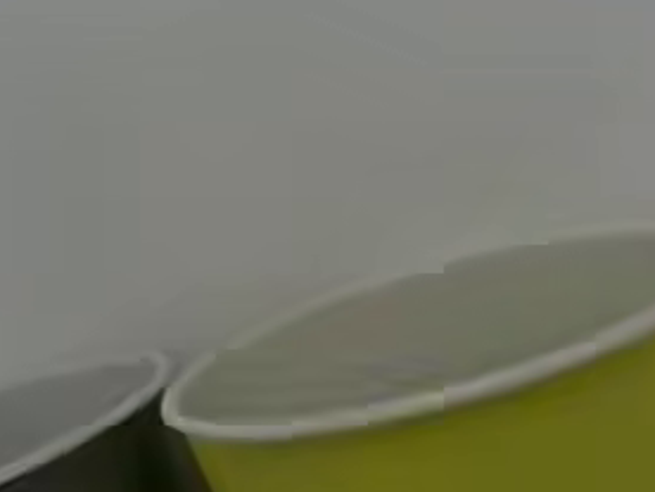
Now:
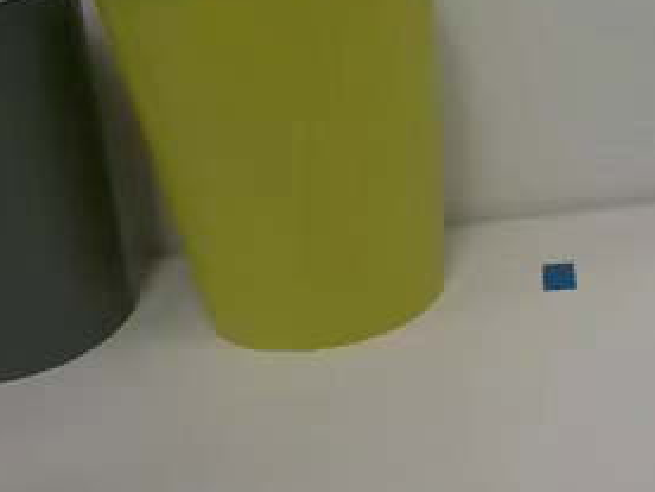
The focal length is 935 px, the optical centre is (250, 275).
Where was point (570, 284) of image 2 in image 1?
out of view
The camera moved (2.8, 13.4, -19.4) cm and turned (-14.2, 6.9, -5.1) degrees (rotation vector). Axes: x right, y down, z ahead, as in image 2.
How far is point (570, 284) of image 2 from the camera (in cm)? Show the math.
Match in image 1: out of view, so can't triangulate
Depth by eye ≈ 56.8 cm
